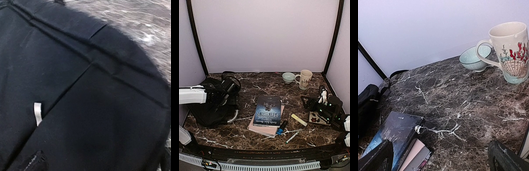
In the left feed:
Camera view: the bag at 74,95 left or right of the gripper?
Left.

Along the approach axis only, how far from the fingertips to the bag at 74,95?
Approx. 125 millimeters.

